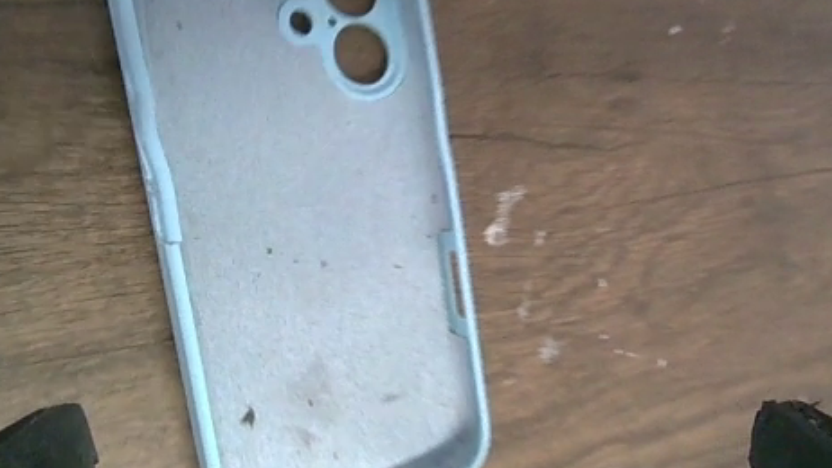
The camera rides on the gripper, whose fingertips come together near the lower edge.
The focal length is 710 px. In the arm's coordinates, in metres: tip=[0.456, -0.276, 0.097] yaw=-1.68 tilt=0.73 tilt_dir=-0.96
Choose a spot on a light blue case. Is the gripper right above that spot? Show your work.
Light blue case: at (303, 184)
Spot straight below the gripper: (221, 346)
Offset right in the image: about 0.020 m
Offset up in the image: about 0.038 m
Image right, in the arm's axes = (cos(yaw), sin(yaw)) = (cos(-1.68), sin(-1.68)) = (-0.109, -0.994)
Image up, in the arm's axes = (-sin(yaw), cos(yaw)) = (0.994, -0.109)
Move = offset right * image right + offset up * image up = 0.020 * (-0.109, -0.994) + 0.038 * (0.994, -0.109) = (0.036, -0.024) m
Goal = tip + move = (0.456, -0.276) + (0.036, -0.024) = (0.492, -0.300) m
Distance to move = sqrt(0.036^2 + (-0.024)^2) = 0.043 m
Lined up (within 0.02 m)? 0.043 >= 0.02, so no
